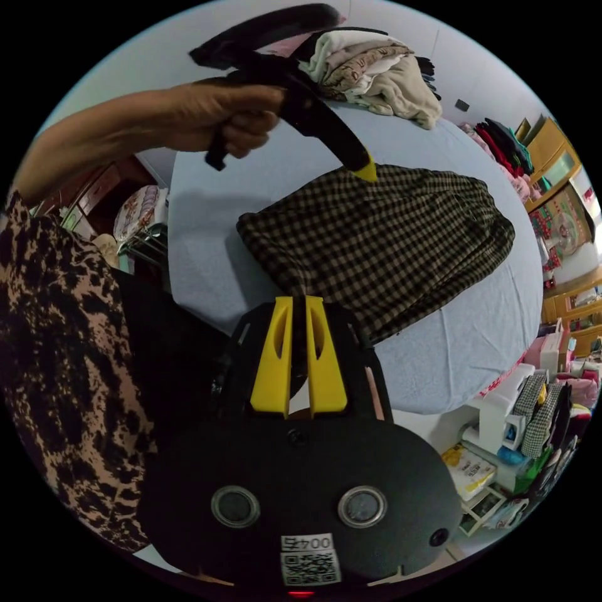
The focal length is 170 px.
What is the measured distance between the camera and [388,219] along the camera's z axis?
234mm

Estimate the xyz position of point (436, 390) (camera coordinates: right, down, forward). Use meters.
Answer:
(0.209, 0.130, 0.201)

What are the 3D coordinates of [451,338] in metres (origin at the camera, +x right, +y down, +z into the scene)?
(0.240, 0.053, 0.214)

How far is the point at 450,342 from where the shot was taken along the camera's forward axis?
21.3cm

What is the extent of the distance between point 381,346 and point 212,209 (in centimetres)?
35.3

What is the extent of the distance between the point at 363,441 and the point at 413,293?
0.748 feet

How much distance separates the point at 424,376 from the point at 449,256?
19.7 centimetres

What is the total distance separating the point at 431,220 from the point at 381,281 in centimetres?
16.8

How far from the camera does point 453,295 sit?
0.208 m

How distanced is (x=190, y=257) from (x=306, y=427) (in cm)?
30.2

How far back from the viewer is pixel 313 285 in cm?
21.8

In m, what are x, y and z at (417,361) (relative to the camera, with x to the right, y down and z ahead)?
(0.169, 0.080, 0.212)

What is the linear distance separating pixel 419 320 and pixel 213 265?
321 mm

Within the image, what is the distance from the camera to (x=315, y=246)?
0.228 meters

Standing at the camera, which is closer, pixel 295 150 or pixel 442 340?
pixel 442 340

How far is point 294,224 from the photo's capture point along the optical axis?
9.08 inches

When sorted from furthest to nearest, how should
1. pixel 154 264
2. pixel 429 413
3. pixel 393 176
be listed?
1. pixel 154 264
2. pixel 393 176
3. pixel 429 413

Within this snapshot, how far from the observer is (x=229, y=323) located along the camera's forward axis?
0.765 ft

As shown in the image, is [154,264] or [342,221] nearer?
[342,221]

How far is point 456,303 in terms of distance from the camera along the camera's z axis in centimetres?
22.3

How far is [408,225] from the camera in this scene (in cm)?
23.5

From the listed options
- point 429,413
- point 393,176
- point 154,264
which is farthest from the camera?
point 154,264
